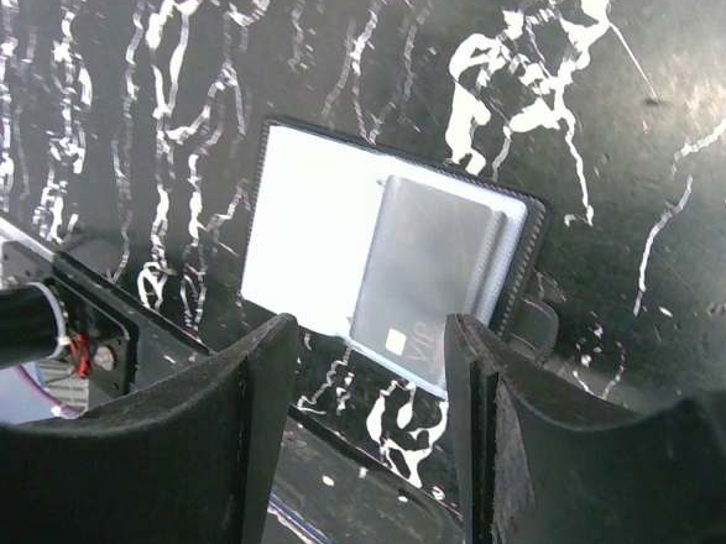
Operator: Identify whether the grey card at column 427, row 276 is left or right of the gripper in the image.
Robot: Right.
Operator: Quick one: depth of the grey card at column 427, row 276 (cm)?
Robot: Around 21.7 cm.
